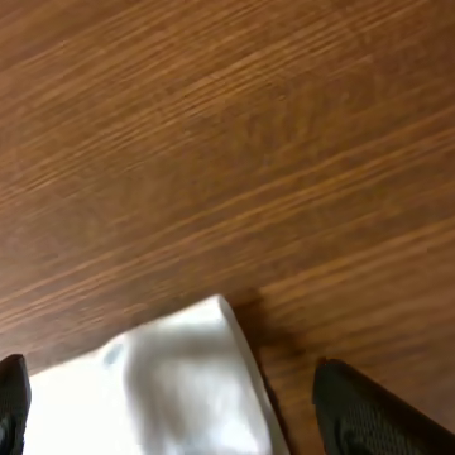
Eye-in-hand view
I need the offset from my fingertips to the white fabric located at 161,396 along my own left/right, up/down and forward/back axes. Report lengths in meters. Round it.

Left 0.01m, then down 0.02m, then forward 0.01m.

